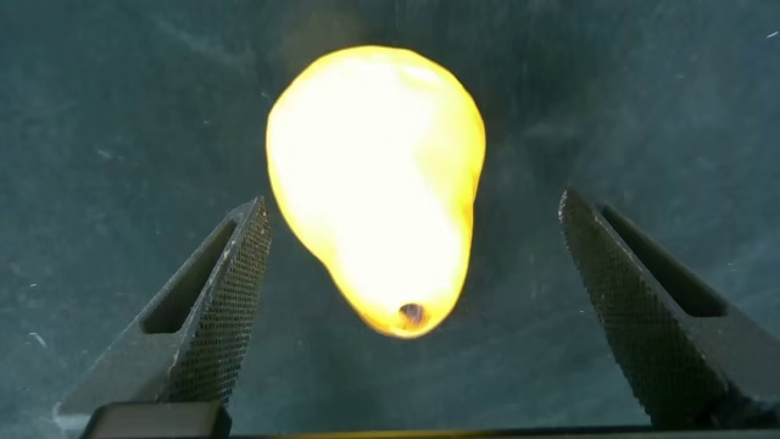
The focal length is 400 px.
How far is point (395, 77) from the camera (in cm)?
9.6
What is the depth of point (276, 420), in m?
0.20
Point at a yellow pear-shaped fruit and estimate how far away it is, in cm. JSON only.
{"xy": [374, 138], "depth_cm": 9.0}
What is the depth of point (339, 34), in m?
0.13
